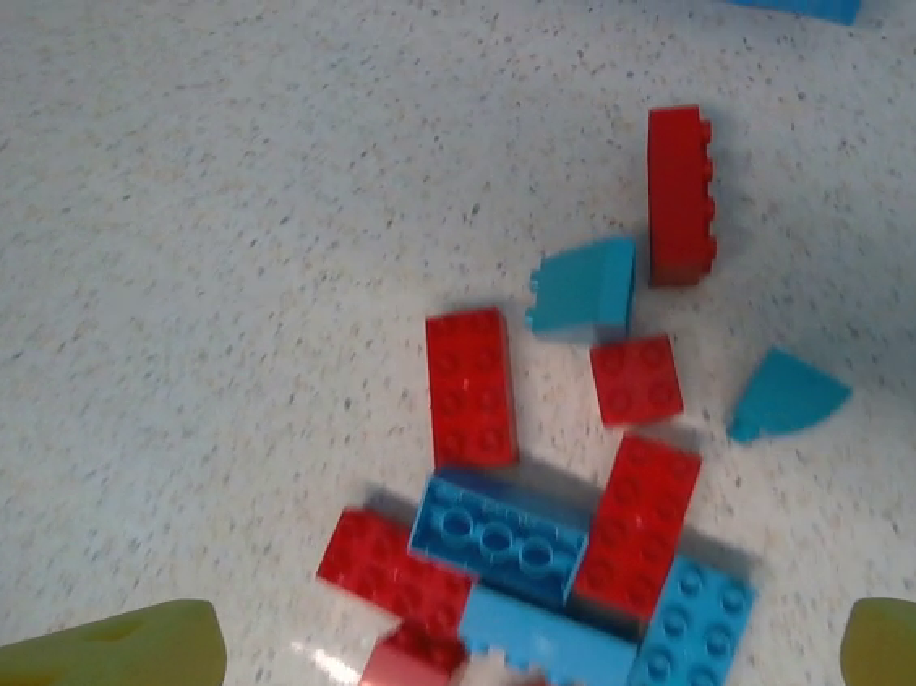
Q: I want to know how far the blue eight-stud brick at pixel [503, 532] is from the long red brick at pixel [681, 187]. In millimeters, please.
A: Roughly 149 mm.
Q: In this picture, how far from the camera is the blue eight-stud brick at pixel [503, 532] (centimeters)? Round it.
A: Roughly 24 cm.
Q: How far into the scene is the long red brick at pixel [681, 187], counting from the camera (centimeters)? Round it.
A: Roughly 24 cm.
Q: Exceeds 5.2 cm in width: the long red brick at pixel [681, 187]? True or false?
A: False.
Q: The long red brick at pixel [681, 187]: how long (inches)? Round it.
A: Roughly 3 in.
